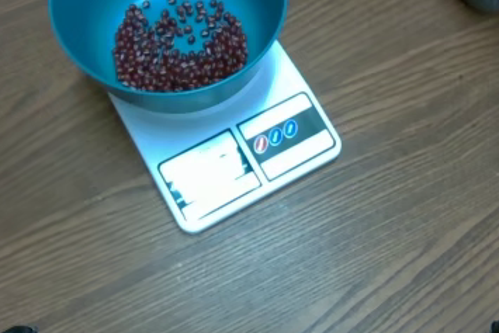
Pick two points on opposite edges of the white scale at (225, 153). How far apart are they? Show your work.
True size ≈ 15.0 cm
Edges: (148, 167), (305, 84)
Apparent size = √((305 - 148)² + (167 - 84)²) = 178 px
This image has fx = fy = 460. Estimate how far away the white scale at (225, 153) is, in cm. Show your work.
Depth = focal length · true size / apparent size = 460 · 15.0 / 178 = 38.8 cm
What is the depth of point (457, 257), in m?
0.377
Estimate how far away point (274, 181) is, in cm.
37.5
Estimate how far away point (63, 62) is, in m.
0.415
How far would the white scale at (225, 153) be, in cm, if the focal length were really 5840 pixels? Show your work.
Depth = focal length · true size / apparent size = 5840 · 15.0 / 178 = 492.1 cm
